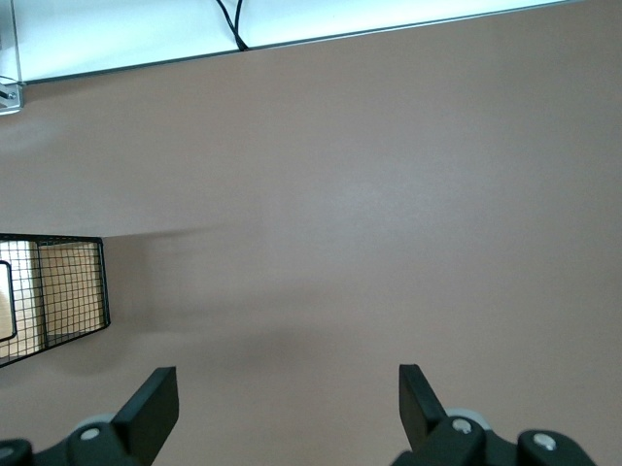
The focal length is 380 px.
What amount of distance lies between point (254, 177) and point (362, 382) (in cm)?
39.5

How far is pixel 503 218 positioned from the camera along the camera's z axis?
62.2 cm

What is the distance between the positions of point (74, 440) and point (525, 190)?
0.680 m

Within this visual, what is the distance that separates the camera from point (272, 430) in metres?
0.637

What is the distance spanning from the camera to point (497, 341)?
619mm

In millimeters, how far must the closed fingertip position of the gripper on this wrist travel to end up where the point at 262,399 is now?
531

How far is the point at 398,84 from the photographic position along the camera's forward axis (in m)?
0.637

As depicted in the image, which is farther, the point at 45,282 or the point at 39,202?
the point at 39,202

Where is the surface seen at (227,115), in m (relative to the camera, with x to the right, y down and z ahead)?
(-0.149, -0.208, 0.654)

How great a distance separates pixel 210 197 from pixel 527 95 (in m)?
0.563

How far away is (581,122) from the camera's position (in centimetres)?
61.8

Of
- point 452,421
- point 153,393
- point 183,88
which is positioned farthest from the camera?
point 183,88

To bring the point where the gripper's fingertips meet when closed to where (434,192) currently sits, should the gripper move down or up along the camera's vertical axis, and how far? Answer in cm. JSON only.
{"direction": "up", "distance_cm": 13.0}

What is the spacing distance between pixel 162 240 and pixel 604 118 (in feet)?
2.533

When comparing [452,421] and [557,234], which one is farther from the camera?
[557,234]

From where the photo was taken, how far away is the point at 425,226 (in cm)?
63.0

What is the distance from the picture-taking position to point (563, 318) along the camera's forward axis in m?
0.614

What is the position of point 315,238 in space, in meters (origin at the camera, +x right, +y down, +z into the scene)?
(0.003, 0.006, 0.640)

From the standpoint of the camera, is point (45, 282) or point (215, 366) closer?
point (45, 282)

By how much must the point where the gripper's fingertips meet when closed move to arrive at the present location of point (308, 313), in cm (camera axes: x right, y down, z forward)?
(0.2, 7.3, 47.4)

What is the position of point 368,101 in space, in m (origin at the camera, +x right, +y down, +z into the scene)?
(0.094, -0.227, 0.639)

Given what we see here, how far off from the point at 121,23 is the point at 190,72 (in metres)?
0.156

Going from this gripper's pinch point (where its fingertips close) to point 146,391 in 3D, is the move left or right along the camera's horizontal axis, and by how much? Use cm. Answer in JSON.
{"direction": "left", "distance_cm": 4.6}

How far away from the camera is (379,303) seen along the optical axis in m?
0.631

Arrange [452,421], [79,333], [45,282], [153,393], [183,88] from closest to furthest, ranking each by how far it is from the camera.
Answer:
[452,421]
[153,393]
[45,282]
[79,333]
[183,88]

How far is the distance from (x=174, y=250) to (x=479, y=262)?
0.520 meters

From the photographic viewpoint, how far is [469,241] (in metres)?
0.625
